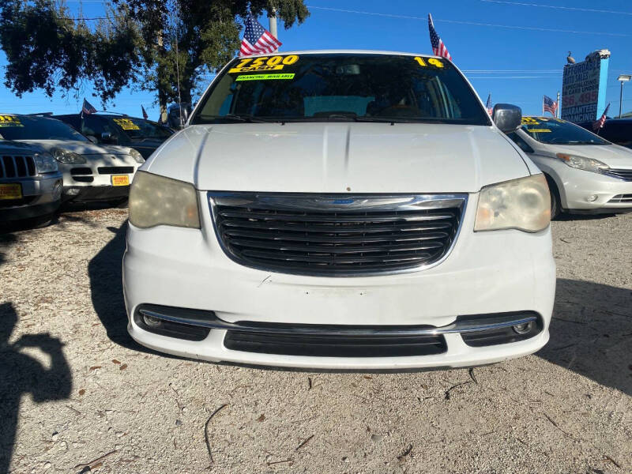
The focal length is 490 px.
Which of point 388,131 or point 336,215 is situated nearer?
point 336,215

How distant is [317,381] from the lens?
101 inches

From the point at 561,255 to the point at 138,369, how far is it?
424 cm

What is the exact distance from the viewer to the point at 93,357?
110 inches

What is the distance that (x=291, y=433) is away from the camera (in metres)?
2.17

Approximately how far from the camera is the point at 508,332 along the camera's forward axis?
212 cm

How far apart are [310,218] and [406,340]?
640mm

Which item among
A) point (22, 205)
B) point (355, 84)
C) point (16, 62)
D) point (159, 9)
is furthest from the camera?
point (16, 62)

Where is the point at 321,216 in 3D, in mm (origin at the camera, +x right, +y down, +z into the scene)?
(24, -86, 2025)

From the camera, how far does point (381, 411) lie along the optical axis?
7.62 ft

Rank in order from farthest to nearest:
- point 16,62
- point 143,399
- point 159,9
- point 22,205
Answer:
1. point 16,62
2. point 159,9
3. point 22,205
4. point 143,399

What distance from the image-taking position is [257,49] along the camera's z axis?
8.28 m

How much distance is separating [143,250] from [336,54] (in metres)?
2.33

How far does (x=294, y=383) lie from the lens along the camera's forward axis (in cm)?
256

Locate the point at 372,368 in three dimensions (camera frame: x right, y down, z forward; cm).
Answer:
(23, 53, 199)

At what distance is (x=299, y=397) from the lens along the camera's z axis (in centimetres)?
243

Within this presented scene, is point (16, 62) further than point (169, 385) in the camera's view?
Yes

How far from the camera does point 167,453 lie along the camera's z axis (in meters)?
2.03

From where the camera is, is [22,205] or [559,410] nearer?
[559,410]

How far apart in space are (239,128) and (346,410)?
1.68m

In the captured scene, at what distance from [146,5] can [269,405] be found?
671 inches

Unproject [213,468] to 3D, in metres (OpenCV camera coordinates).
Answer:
(-0.40, 0.91, 1.94)

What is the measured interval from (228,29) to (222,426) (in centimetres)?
1750
